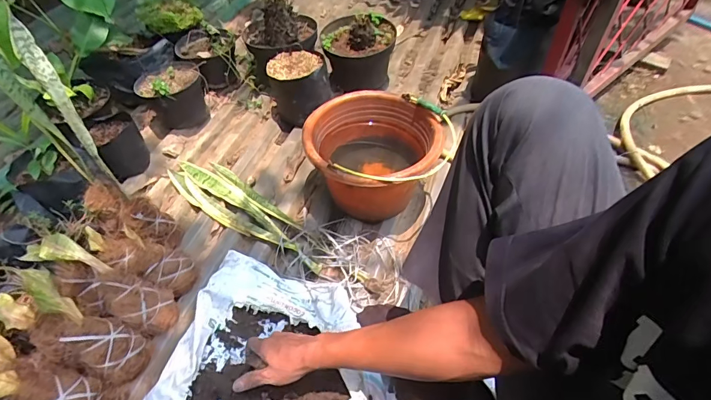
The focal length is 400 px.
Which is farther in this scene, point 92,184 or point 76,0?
point 76,0

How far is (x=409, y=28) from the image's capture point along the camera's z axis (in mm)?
1474

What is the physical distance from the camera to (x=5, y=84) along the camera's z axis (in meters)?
0.628

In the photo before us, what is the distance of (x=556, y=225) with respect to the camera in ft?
1.221

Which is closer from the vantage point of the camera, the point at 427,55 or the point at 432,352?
the point at 432,352

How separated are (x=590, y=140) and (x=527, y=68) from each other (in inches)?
29.61

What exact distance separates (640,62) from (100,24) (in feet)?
4.876

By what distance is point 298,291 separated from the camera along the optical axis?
29.40 inches

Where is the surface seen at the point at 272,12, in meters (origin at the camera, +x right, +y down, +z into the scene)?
(-0.224, -0.509, 1.087)

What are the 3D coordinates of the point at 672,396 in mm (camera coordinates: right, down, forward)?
(201, 125, 254)

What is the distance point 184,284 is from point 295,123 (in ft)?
1.696

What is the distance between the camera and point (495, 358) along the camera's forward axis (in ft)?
1.311

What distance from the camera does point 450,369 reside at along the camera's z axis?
43.6cm

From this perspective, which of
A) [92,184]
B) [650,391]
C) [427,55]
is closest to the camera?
[650,391]

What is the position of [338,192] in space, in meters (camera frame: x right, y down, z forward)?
(-0.034, -0.015, 0.800)

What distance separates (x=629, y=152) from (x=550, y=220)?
767mm

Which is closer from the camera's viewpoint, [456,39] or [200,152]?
[200,152]

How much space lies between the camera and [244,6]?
1.576 meters

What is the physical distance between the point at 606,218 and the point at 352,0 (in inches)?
64.13

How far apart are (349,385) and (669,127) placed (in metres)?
1.064

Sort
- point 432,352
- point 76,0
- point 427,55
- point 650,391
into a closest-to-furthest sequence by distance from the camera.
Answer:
point 650,391
point 432,352
point 76,0
point 427,55

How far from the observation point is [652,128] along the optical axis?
1049 millimetres

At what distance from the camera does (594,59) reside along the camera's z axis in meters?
0.968
